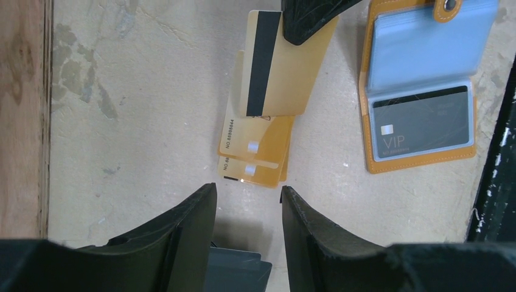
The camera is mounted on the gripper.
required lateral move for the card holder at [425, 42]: right
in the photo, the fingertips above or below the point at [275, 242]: above
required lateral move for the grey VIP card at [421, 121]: right
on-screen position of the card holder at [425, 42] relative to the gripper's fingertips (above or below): above
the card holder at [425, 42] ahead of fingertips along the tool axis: 11.7 cm
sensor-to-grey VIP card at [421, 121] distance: 23.9 cm
